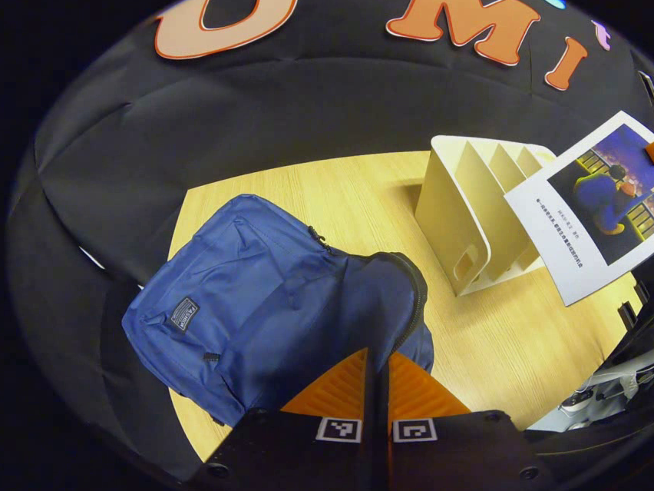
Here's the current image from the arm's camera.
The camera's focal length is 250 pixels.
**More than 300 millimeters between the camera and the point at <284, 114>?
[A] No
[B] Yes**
[B] Yes

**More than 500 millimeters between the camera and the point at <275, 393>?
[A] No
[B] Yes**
[A] No

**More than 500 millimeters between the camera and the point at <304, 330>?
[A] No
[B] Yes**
[A] No

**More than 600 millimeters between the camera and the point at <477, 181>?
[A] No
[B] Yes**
[A] No

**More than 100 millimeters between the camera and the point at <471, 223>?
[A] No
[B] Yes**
[B] Yes

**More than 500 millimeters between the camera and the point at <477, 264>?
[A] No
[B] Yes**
[A] No

